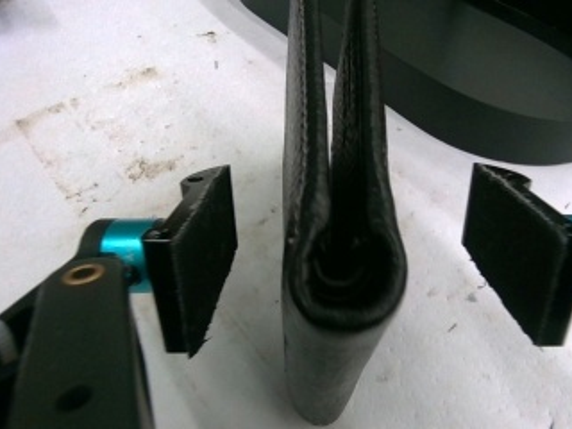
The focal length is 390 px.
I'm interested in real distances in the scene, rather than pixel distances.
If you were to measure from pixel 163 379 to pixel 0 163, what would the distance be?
0.132 m

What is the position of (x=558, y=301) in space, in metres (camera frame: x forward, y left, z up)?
(0.076, -0.057, -0.018)

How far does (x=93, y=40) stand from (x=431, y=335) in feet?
0.831

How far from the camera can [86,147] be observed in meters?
0.194

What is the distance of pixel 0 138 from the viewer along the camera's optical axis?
19.8 cm

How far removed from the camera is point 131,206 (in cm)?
17.3

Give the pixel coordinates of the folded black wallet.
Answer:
(340, 260)

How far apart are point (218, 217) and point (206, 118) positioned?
0.118 metres

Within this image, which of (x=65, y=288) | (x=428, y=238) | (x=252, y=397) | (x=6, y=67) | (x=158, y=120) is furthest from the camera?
(x=6, y=67)

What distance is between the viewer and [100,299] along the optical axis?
2.58 inches

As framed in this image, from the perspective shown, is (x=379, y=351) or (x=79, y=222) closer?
(x=379, y=351)

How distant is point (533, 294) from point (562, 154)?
0.132 m

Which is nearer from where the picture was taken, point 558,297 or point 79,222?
point 558,297

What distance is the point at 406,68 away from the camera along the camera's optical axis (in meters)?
0.184

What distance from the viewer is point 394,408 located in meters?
0.123

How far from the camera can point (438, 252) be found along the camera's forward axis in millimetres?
156

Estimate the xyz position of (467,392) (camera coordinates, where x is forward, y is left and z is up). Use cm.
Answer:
(12.5, -6.1, -6.0)

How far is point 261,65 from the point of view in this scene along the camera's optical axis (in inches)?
9.12
